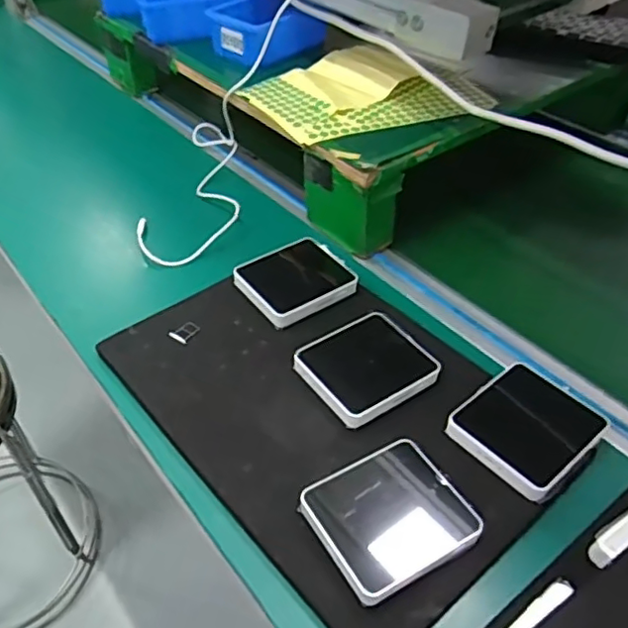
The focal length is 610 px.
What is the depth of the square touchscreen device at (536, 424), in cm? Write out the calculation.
Edge pixels: (477, 390), (575, 468)
Physical size ≈ 9.8 cm
Size in the image = sqrt((575 - 477)^2 + (468 - 390)^2) = 125 px
Distance = focal length * physical size / size in the image = 610 * 9.8 / 125 = 47.8 cm
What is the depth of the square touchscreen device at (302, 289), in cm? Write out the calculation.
Edge pixels: (250, 302), (339, 259)
Physical size ≈ 9.8 cm
Size in the image = sqrt((339 - 250)^2 + (302 - 259)^2) = 99 px
Distance = focal length * physical size / size in the image = 610 * 9.8 / 99 = 60.4 cm
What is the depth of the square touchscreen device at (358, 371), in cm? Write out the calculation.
Edge pixels: (318, 396), (413, 339)
Physical size ≈ 9.5 cm
Size in the image = sqrt((413 - 318)^2 + (396 - 339)^2) = 111 px
Distance = focal length * physical size / size in the image = 610 * 9.5 / 111 = 52.2 cm
